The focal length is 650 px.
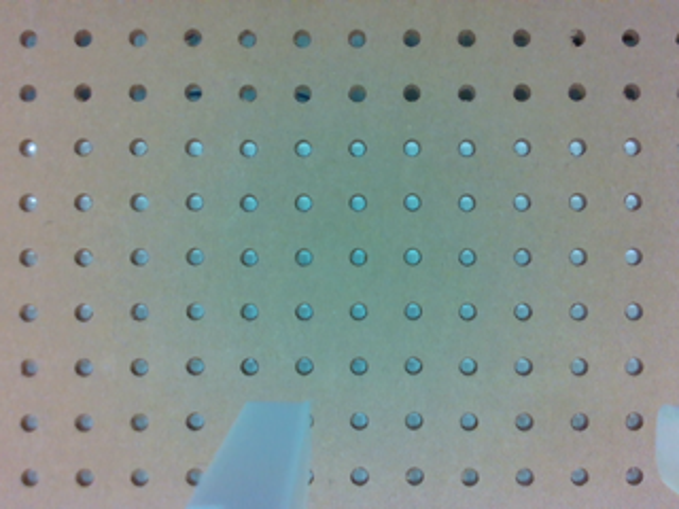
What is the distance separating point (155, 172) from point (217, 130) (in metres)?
0.035

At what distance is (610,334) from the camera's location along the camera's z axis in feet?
0.996

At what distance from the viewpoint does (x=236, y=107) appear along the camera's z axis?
304 mm

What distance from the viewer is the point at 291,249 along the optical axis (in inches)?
11.96

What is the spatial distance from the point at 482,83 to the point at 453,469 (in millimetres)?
180

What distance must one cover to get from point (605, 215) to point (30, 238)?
0.875ft

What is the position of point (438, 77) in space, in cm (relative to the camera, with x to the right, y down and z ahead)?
(4.5, -8.2, 30.4)

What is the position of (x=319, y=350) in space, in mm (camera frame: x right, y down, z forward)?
(-10, 46, 303)

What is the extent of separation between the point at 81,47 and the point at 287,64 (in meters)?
0.096

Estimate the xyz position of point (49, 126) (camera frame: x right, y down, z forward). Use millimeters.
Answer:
(-135, -59, 304)

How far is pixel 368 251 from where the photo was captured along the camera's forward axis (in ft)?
0.996

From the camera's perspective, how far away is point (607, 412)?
30.3 cm

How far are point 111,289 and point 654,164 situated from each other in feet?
0.848

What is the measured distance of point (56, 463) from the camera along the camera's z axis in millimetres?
304

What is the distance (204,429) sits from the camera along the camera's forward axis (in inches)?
11.94

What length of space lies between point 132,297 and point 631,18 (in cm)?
26.5

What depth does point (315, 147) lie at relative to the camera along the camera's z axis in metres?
0.304

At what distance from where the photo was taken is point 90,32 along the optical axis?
0.999 ft
